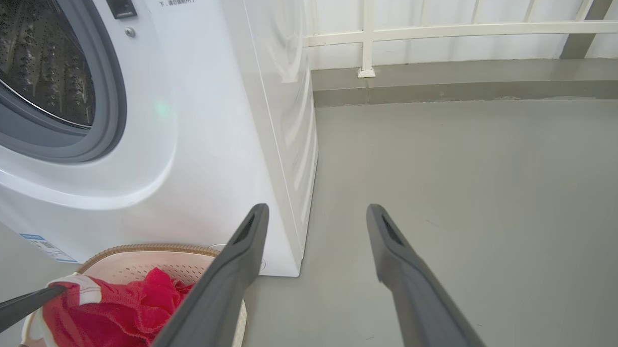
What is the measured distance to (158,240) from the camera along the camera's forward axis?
416 mm

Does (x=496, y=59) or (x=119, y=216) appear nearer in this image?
(x=119, y=216)

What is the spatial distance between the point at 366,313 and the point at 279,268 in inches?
6.39

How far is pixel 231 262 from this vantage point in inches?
2.77

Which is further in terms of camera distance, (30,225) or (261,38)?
(30,225)

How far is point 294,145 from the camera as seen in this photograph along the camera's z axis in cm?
41.6

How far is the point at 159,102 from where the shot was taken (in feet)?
0.85

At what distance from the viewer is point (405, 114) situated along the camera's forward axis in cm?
85.5

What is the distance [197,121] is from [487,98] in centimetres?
100.9

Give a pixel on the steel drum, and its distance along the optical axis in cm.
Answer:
(38,65), 45.3 cm

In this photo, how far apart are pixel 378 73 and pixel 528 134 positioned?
1.844 feet

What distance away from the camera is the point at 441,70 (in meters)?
0.98

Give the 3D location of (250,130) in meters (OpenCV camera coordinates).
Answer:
(-0.059, -0.043, 0.248)

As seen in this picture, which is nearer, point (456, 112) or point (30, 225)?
point (30, 225)

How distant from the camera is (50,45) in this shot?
48.6 cm

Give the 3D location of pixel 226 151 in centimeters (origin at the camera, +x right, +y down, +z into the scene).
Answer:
(-9.0, -2.3, 27.0)

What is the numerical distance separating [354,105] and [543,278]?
73.3 cm

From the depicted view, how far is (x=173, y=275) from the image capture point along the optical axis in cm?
44.1
